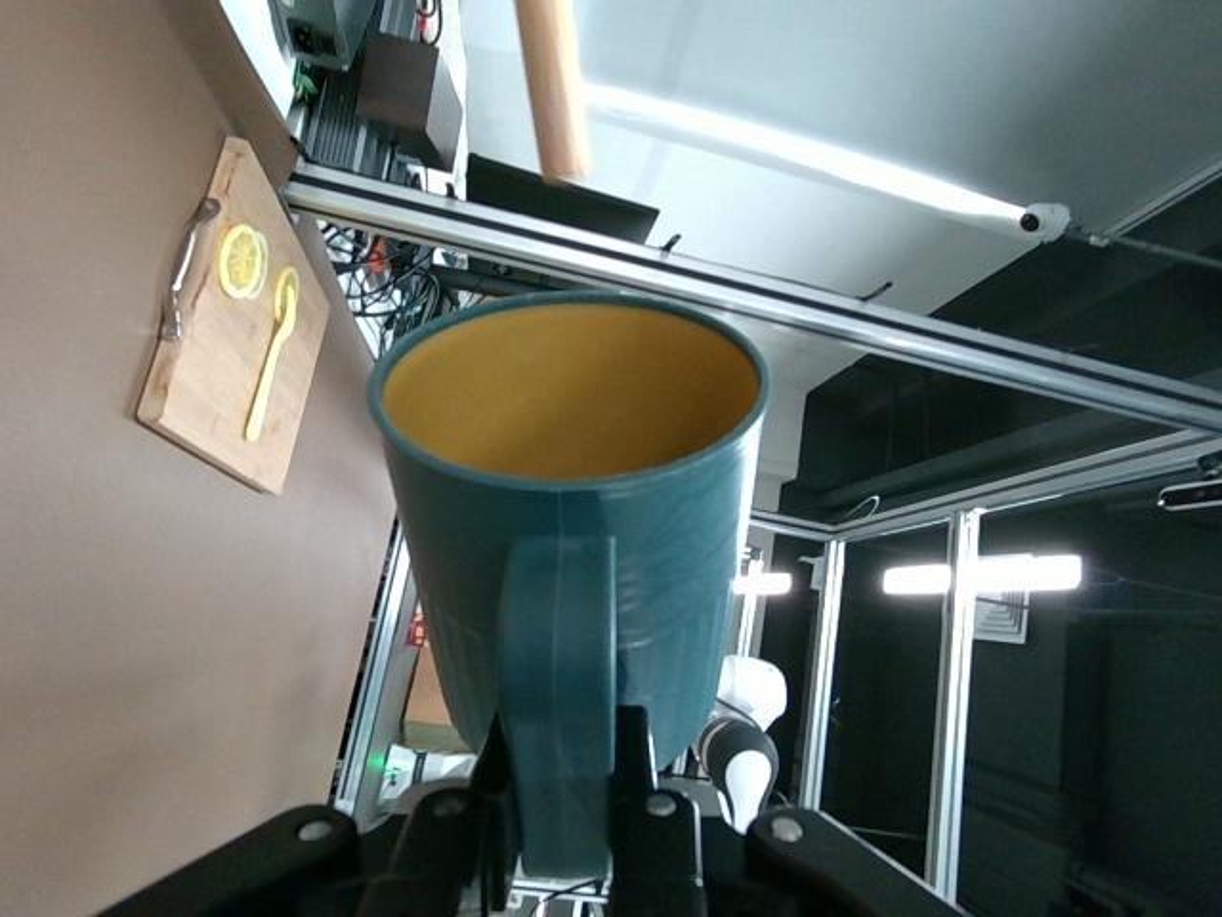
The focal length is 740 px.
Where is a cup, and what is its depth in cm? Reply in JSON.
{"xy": [569, 434], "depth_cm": 18.7}
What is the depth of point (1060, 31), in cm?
245.0
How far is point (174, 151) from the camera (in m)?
0.51
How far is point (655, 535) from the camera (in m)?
0.12
